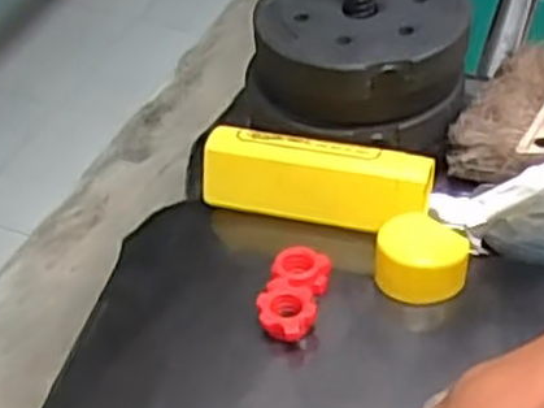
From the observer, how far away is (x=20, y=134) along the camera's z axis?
85.46 inches

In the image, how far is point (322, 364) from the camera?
0.625 m

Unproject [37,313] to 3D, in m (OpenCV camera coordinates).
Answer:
(-0.373, 0.174, 1.437)

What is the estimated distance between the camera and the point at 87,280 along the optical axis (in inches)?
58.38

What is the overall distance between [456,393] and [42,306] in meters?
1.151

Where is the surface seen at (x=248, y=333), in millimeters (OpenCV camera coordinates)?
(-16, 91, 637)

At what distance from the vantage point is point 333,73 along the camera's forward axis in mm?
700

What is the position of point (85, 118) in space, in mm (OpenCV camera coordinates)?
(-456, -207, 2228)

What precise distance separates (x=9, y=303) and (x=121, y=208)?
10.36 inches

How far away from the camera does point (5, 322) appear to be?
1428mm

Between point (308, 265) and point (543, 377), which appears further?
point (308, 265)

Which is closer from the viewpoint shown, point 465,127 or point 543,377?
point 543,377

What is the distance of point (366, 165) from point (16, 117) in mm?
1631

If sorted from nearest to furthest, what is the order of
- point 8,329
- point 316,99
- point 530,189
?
point 530,189, point 316,99, point 8,329

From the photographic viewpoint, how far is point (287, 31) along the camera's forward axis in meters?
0.731

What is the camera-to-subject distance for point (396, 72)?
2.316 feet

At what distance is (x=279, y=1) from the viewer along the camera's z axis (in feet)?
2.500

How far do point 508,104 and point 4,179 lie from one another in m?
1.619

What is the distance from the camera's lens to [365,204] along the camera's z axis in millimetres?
703

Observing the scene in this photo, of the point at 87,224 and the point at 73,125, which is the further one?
the point at 73,125

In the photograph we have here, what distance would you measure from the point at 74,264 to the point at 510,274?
3.148 feet

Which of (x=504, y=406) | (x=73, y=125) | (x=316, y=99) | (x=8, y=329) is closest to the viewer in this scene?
(x=504, y=406)

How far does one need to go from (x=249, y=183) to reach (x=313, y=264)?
0.332 feet
